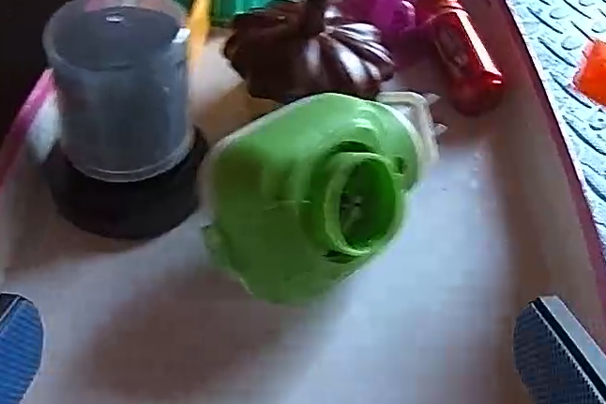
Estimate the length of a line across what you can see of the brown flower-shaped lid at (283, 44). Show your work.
Physical span ≈ 4.8 cm
Edge pixels: (232, 65), (347, 20)
Apparent span = sqrt((347 - 232)^2 + (65 - 20)^2) = 123 px
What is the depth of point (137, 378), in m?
0.147
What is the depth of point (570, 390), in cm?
8.0
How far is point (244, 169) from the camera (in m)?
0.146
